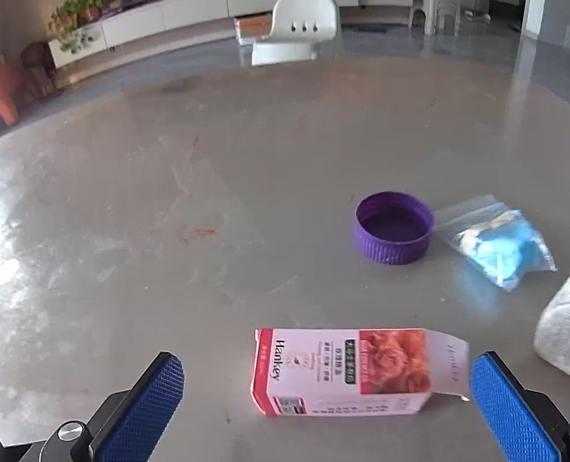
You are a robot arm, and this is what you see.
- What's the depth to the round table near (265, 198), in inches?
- ~9.9 in
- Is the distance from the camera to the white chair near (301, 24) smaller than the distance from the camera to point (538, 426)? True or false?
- false
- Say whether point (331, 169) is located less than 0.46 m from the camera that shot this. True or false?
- true
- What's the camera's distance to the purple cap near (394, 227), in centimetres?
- ~20.9 cm
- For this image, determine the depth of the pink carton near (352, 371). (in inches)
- ~4.8 in
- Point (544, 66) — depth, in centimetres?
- ~182.6 cm
